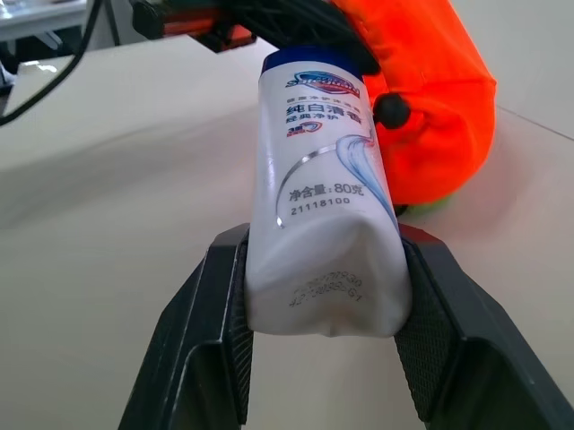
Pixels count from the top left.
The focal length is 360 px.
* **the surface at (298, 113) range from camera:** 10 cm
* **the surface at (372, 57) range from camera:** 15 cm
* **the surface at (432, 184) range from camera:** 17 cm
